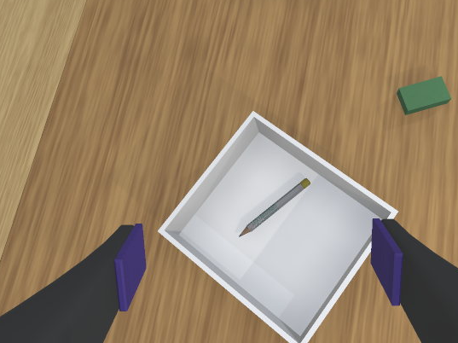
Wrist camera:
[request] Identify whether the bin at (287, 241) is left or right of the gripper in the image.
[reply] Right.
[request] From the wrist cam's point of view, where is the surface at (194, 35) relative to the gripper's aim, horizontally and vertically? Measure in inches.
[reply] 2.8 inches left, then 2.1 inches up.
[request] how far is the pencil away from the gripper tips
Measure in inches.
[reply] 12.3 inches.
